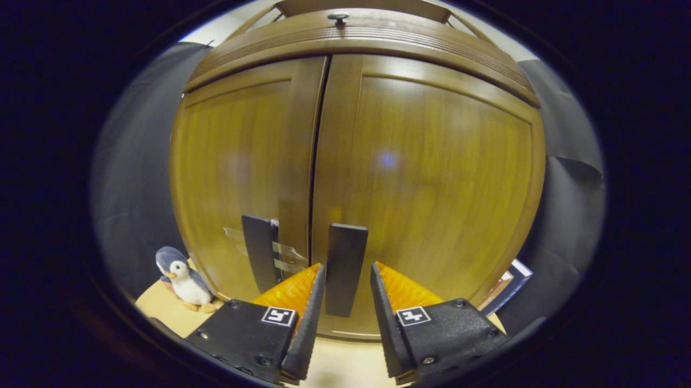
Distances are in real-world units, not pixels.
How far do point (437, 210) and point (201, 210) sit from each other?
298mm

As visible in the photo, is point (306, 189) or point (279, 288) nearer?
point (279, 288)

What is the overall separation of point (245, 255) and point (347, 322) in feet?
0.67

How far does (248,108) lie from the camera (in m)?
0.14

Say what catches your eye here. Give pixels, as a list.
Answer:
- book (511, 289)

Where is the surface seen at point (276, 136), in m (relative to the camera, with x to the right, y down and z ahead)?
(-0.068, -0.068, 0.147)

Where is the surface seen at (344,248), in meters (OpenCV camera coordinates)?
(-0.001, 0.047, 0.136)

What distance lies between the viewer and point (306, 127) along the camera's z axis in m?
0.14

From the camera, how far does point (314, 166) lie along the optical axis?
0.15m

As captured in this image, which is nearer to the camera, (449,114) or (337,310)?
(449,114)

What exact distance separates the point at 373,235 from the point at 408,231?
0.116ft

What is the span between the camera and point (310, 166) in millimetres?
152

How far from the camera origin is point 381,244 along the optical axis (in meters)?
0.17

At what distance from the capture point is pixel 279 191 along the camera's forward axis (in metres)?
0.16

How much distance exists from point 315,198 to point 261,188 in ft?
0.20

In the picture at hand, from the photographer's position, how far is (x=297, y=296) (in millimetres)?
93

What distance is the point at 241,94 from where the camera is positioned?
0.442 feet

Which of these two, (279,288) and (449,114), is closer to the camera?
(279,288)
